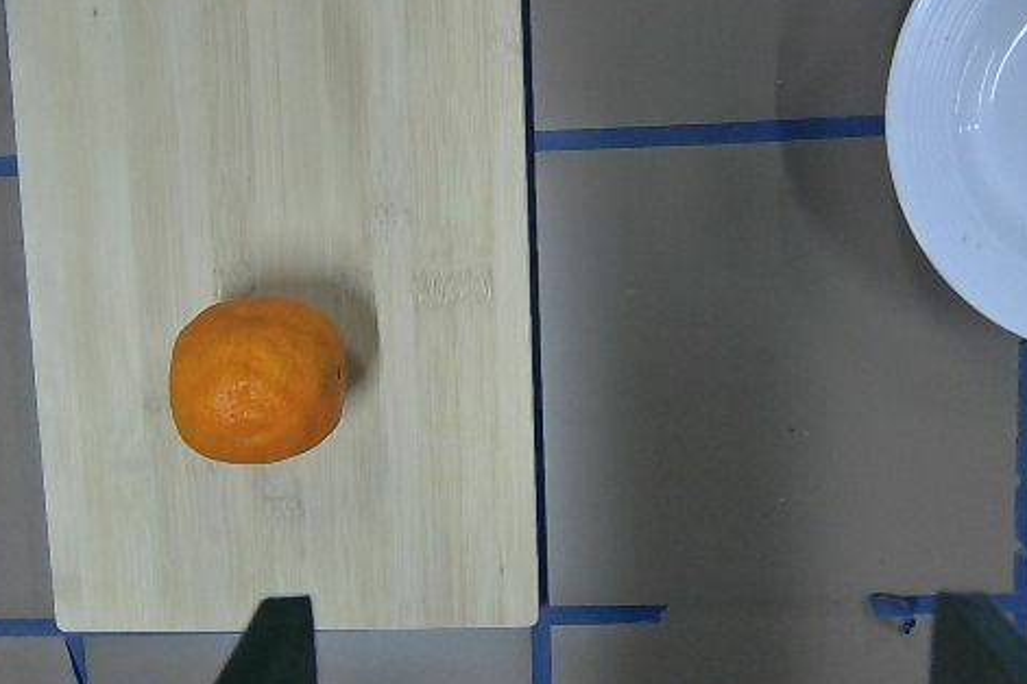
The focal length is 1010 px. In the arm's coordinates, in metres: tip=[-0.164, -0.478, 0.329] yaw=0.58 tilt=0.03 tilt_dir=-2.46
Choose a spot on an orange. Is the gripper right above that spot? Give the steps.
Orange: pixel (260, 375)
Going straight down, the gripper lands at: (585, 302)
Offset right in the picture ≈ -0.137 m
Offset up in the picture ≈ -0.020 m
Picture right, in the arm's axes = (cos(yaw), sin(yaw)) = (cos(0.58), sin(0.58)) = (0.836, 0.548)
Picture up, in the arm's axes = (-sin(yaw), cos(yaw)) = (-0.548, 0.836)
Move = offset right * picture right + offset up * picture up = -0.137 * (0.836, 0.548) + (-0.020) * (-0.548, 0.836) = (-0.104, -0.092) m
New position = tip + move = (-0.164, -0.478) + (-0.104, -0.092) = (-0.268, -0.570) m
Length of the move = sqrt((-0.104)^2 + (-0.092)^2) = 0.139 m
Lined up (within 0.02 m)? 0.139 >= 0.02, so no
